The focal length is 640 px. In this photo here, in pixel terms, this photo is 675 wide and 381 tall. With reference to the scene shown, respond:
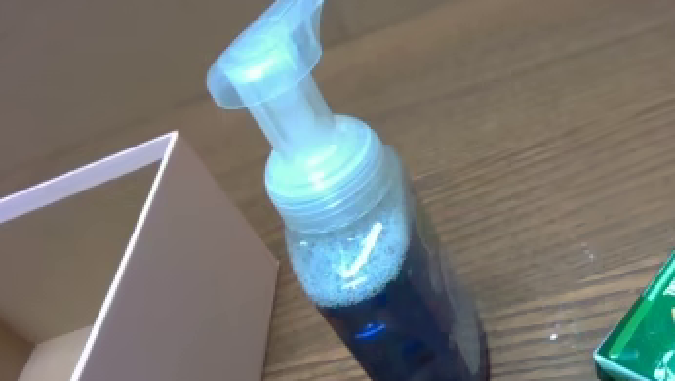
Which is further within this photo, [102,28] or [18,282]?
[102,28]

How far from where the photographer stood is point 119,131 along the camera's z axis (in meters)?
0.712

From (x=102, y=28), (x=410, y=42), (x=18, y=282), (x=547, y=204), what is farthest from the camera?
(x=102, y=28)

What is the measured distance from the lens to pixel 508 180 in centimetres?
36.3

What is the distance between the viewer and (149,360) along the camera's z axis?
0.257 metres

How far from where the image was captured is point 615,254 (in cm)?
28.5

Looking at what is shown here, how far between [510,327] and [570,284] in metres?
0.036

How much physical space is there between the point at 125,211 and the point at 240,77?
211mm

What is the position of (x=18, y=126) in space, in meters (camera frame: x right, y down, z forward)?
(-0.326, -0.064, 0.727)

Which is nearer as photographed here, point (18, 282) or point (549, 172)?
point (549, 172)

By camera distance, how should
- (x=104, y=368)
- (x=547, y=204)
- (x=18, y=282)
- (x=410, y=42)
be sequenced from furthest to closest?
(x=410, y=42), (x=18, y=282), (x=547, y=204), (x=104, y=368)

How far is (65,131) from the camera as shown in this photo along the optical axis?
0.728 metres

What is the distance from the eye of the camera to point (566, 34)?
18.08 inches

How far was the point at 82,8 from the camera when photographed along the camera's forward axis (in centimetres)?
63.9

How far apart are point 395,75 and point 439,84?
0.058 meters

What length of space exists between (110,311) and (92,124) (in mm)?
511

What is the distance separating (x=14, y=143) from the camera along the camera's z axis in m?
0.742

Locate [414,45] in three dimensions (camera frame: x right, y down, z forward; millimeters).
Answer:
(69, -125, 557)

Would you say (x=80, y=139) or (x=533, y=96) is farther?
(x=80, y=139)

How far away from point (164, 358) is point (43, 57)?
0.497 m

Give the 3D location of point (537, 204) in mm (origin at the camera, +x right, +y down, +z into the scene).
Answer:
(110, 7, 336)

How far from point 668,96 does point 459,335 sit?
0.220 m

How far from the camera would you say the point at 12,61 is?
679 millimetres
